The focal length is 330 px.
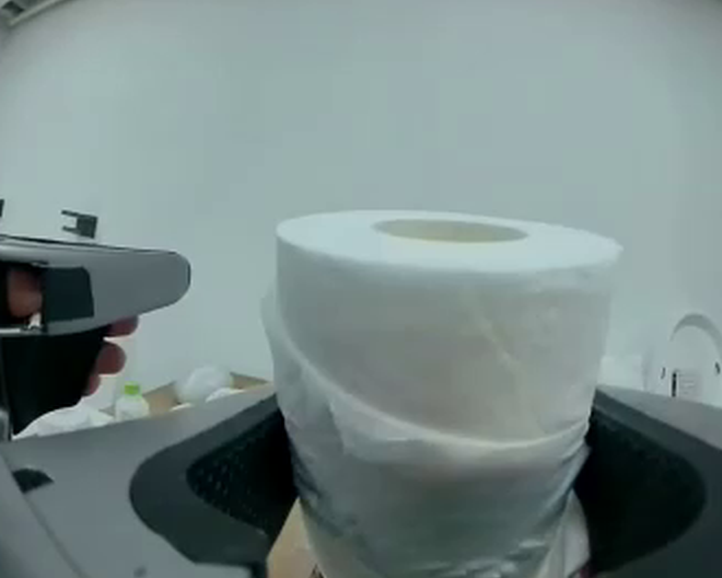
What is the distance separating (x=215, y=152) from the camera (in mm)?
1248

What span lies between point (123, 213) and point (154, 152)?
0.32 m

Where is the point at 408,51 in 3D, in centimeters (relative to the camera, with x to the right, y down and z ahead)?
(14.7, -88.2, 102.4)

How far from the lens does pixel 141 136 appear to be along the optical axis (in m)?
1.36

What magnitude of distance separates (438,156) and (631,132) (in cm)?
72.9

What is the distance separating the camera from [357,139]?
1095 mm

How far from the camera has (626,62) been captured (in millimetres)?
804

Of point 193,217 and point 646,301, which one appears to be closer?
point 646,301

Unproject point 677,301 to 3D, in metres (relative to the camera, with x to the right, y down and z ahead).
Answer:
(1.079, 0.097, 0.842)

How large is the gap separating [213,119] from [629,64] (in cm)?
171.6

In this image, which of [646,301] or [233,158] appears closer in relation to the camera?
[646,301]

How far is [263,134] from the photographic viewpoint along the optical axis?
1.19m

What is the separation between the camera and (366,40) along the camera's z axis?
1061 mm

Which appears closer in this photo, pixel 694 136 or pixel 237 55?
pixel 694 136

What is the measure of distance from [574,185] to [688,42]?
939 millimetres

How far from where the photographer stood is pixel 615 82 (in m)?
0.83

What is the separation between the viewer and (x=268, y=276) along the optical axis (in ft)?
3.98

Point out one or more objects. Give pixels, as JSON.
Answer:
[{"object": "new toilet paper roll", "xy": [443, 390]}]
